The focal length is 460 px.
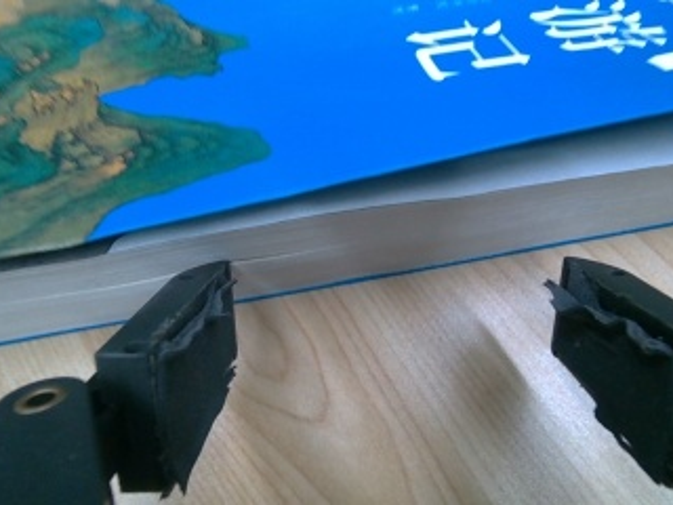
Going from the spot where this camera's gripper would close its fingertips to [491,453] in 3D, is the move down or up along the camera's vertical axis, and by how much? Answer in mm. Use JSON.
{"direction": "down", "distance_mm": 40}

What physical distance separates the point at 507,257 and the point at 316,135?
6.6 cm

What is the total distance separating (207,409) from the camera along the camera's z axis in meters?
0.08

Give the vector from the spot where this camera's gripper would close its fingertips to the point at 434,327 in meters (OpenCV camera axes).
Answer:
(0.012, 0.013, 0.004)

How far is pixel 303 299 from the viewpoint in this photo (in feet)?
0.39

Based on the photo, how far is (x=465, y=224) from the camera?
103mm

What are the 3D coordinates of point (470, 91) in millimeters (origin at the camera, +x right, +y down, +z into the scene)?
(27, -33, 92)

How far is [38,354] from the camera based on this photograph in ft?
0.37

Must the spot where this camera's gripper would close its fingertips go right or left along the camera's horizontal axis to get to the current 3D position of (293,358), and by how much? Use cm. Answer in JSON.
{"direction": "left", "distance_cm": 2.4}

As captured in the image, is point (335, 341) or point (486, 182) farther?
point (335, 341)

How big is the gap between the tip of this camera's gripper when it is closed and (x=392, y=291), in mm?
8

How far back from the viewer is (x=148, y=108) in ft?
0.32

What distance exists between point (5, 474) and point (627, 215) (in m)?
0.13

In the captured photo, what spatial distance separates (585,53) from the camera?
0.10 m

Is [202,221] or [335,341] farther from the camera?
[335,341]

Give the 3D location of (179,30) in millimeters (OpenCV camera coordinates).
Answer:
(-38, -54, 113)

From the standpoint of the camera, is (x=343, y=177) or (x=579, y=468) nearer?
(x=343, y=177)

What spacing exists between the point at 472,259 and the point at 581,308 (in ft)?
0.15

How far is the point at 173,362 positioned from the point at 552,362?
9.1 centimetres

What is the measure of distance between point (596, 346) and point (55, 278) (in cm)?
10.2

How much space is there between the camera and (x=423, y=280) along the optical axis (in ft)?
0.40

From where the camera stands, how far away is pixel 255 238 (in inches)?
3.59

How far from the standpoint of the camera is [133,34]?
0.367 ft

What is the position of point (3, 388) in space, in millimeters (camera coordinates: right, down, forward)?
(-77, 32, 109)
